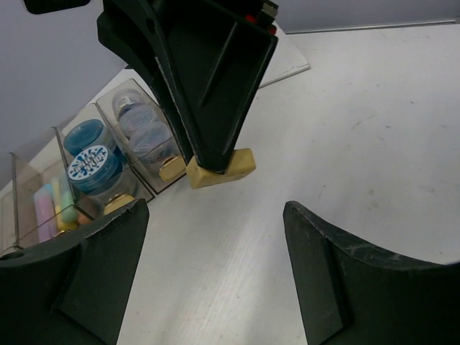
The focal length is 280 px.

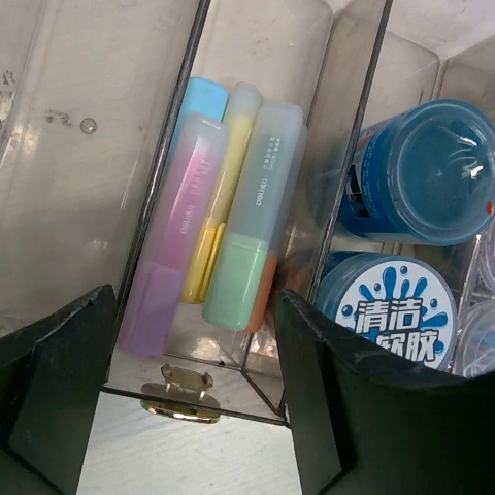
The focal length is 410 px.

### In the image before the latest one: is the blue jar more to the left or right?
left

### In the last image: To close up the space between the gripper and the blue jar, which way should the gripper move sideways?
right

